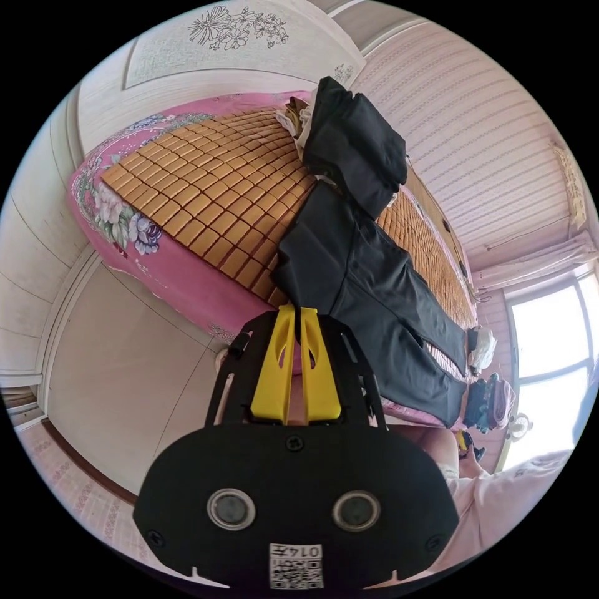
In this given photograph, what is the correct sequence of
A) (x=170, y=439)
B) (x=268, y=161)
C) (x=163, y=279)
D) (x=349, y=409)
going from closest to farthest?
1. (x=349, y=409)
2. (x=163, y=279)
3. (x=268, y=161)
4. (x=170, y=439)

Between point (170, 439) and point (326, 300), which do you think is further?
point (170, 439)

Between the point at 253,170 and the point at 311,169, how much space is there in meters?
0.114

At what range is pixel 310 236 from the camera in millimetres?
301

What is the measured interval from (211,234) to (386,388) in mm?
426

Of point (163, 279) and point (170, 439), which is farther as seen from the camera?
point (170, 439)

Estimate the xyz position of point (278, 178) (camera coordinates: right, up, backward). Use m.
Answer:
(-0.048, 0.262, -0.304)

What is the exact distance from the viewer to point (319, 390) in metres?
0.069

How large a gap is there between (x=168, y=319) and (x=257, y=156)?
670 millimetres

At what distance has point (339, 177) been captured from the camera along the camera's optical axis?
0.281 metres

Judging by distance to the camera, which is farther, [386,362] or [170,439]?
[170,439]

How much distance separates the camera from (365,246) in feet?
1.195

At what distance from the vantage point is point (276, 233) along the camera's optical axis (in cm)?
27.2

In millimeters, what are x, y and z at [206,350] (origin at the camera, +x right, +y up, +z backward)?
(-398, -185, -653)

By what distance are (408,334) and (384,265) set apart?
17.3cm

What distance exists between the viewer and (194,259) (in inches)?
8.02

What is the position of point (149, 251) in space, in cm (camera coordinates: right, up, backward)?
(-22.2, 7.8, -19.0)

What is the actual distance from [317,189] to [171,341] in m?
0.738

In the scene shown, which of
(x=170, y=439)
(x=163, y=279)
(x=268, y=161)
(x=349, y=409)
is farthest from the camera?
(x=170, y=439)

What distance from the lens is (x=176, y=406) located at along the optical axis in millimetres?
537

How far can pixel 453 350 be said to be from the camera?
0.614 meters

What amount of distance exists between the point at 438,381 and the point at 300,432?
0.619 metres

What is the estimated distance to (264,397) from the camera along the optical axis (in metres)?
0.065
